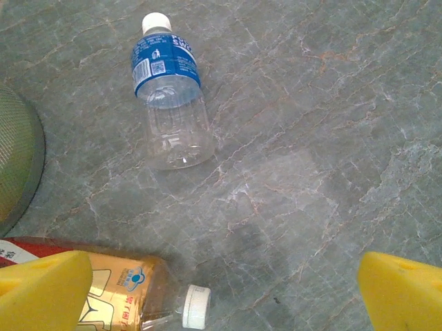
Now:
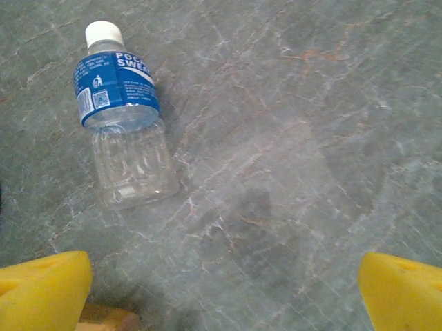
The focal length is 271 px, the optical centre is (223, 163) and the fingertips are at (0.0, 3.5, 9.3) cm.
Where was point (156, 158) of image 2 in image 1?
[199, 122]
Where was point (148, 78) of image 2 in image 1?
[193, 59]
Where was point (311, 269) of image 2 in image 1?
[326, 232]
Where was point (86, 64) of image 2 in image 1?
[147, 40]
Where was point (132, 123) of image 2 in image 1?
[183, 89]
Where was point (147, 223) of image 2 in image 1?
[179, 186]
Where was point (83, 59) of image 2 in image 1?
[143, 38]
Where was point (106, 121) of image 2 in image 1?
[161, 85]
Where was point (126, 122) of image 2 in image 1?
[178, 87]
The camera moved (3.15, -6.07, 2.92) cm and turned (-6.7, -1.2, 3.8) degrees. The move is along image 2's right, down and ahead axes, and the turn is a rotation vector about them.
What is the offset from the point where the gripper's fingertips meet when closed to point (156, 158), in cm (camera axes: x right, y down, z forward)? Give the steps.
Match in image 1: (199, 122)
Lens distortion: small
Corrected for the turn = (199, 122) rotated by (6.7, 1.2, -3.8) degrees = (200, 91)
Disparity in y = 91 − 158 = -67 px
Pixels from centre = 91 − 163 = -72 px
Depth = (focal length × move down − pixels from centre × move ahead) ÷ disparity = (271 × (-6.07) − (-72) × 2.92) ÷ (-67) = (-1644.97 − (-210.24)) ÷ (-67) = -1434.73 ÷ (-67) = 21.4 cm
Right of the camera = (x − centre x) × depth ÷ focal length = (156 − 223) × 21.4 ÷ 271 = -5.3 cm
Down from the camera = (y − centre y) × depth ÷ focal length = (158 − 163) × 21.4 ÷ 271 = -0.4 cm
From the fingertips = (right, down, depth) − fingertips = (-5.3, -0.4, 21.4) − (0.0, 3.5, 9.3) = (-5.3, -3.9, 12.1) cm
Between the fingers? no
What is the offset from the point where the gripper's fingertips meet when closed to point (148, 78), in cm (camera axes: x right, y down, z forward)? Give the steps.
Match in image 1: (193, 59)
Lens distortion: small
Corrected for the turn = (193, 59) rotated by (6.7, 1.2, -3.8) degrees = (189, 23)
Disparity in y = 23 − 78 = -55 px
Pixels from centre = 23 − 163 = -140 px
Depth = (focal length × move down − pixels from centre × move ahead) ÷ disparity = (271 × (-6.07) − (-140) × 2.92) ÷ (-55) = (-1644.97 − (-408.8)) ÷ (-55) = -1236.17 ÷ (-55) = 22.5 cm
Right of the camera = (x − centre x) × depth ÷ focal length = (148 − 223) × 22.5 ÷ 271 = -6.2 cm
Down from the camera = (y − centre y) × depth ÷ focal length = (78 − 163) × 22.5 ÷ 271 = -7.1 cm
From the fingertips = (right, down, depth) − fingertips = (-6.2, -7.1, 22.5) − (0.0, 3.5, 9.3) = (-6.2, -10.6, 13.2) cm
Between the fingers? no
